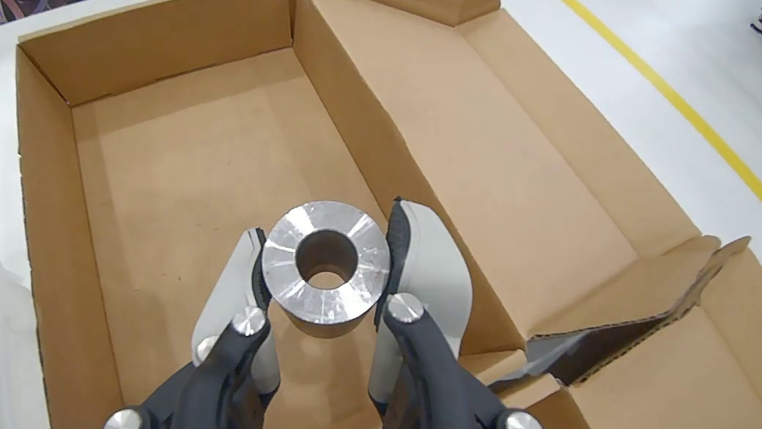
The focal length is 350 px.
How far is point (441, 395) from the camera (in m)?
0.07
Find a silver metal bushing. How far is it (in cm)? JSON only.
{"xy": [288, 268], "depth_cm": 10.8}
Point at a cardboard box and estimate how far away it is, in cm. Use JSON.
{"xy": [174, 125], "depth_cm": 28.8}
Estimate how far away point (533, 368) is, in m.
0.16
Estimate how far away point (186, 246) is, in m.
0.25
